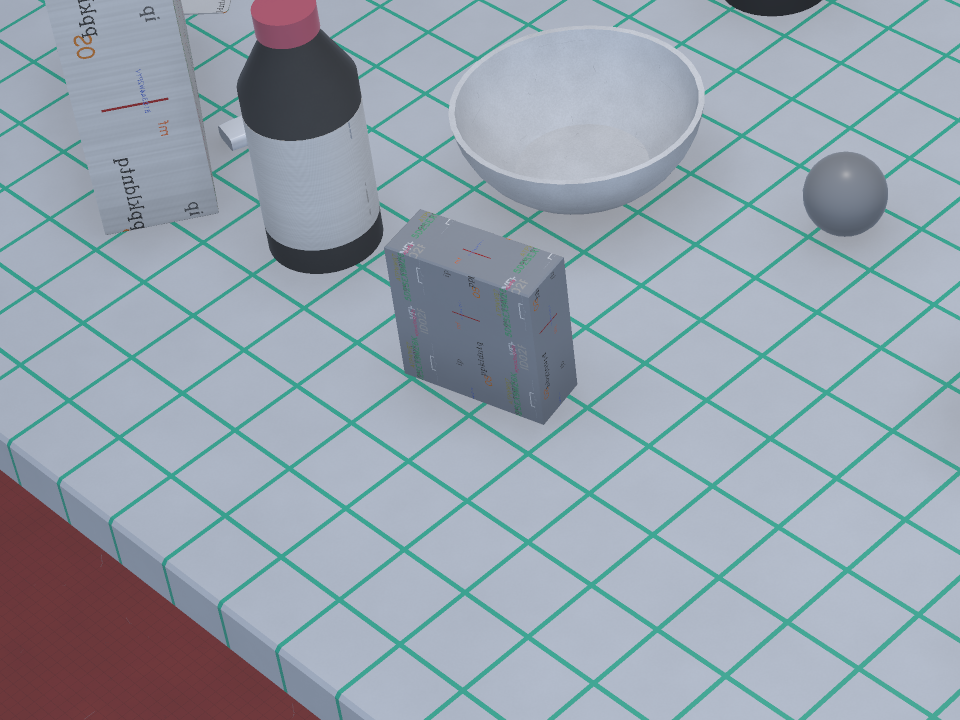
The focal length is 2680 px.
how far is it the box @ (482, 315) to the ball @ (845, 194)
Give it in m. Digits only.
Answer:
0.19
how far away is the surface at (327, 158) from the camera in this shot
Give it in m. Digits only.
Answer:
1.24
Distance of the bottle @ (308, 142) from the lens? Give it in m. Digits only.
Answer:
1.23
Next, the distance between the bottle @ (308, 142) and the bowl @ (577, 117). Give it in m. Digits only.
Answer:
0.17
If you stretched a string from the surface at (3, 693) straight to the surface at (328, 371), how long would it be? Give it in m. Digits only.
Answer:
0.81
